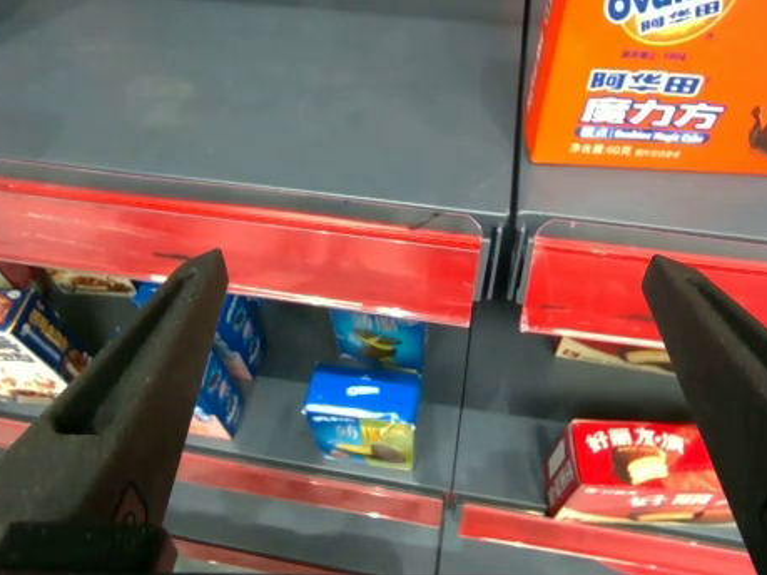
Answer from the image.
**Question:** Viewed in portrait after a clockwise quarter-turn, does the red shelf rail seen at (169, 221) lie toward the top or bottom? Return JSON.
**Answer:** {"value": "top"}

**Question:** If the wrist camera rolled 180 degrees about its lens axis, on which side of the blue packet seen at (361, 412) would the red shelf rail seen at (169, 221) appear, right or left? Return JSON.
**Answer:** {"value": "right"}

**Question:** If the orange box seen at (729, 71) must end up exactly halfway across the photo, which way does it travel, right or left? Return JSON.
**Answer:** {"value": "left"}

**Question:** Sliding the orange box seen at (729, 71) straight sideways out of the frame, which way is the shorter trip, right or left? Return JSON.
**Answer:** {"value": "right"}

